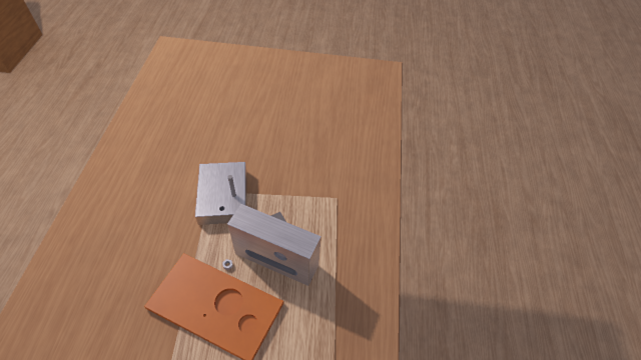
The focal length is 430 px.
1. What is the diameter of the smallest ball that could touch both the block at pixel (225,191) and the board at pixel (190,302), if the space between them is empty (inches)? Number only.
2.1
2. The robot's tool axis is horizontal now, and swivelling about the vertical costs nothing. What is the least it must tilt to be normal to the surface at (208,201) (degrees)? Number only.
90
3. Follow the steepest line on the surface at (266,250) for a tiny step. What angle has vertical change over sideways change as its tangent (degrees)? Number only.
88
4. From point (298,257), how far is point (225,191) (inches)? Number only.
7.5
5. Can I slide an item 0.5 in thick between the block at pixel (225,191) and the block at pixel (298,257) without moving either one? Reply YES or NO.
YES
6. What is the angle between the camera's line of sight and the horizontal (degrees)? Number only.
53
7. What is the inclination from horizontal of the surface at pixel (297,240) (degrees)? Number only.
0
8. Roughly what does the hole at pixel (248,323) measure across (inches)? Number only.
1.0
